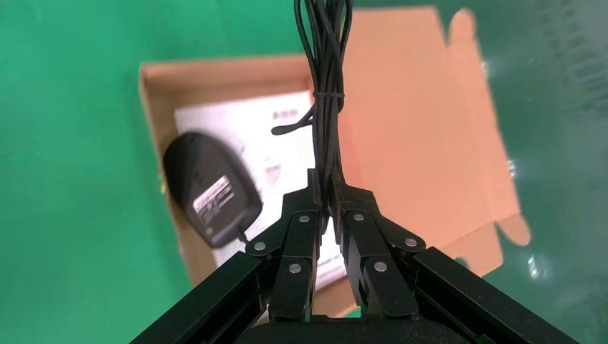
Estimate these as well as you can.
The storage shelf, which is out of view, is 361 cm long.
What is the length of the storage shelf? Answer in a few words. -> 361 cm
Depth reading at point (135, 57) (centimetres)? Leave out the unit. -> 27.0
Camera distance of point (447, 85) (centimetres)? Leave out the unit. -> 39.5
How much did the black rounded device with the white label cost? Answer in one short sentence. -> The photo can't tell us its price.
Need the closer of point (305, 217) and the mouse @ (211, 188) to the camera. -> point (305, 217)
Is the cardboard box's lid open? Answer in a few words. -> Yes, it's open.
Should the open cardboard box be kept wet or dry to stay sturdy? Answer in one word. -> Dry
